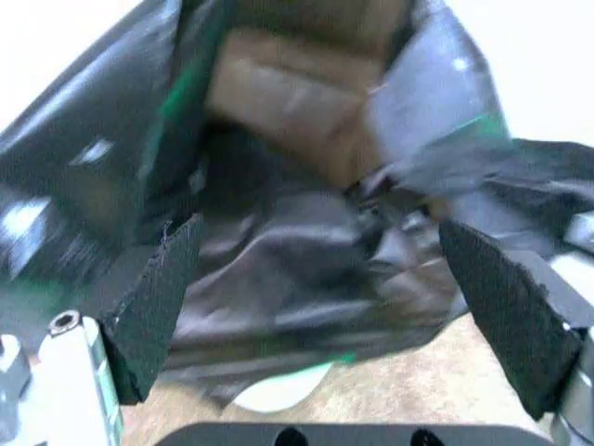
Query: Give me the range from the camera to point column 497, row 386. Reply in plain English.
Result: Its depth is about 487 mm.
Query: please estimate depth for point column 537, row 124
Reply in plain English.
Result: It's 546 mm away.
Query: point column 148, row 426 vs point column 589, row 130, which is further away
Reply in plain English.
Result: Point column 589, row 130, I'd say.
